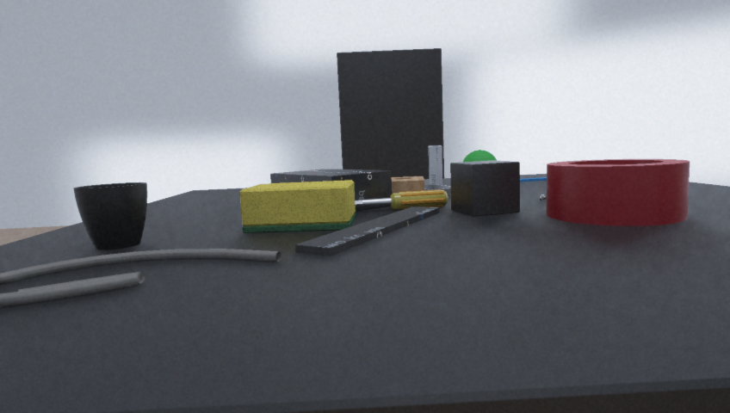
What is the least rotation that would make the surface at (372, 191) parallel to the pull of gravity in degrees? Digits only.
0
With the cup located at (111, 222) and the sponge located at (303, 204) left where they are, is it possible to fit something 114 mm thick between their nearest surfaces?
no
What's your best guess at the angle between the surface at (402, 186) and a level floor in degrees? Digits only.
90
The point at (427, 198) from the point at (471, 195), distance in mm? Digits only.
73
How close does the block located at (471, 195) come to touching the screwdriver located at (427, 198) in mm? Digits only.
20
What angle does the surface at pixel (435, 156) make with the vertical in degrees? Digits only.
0
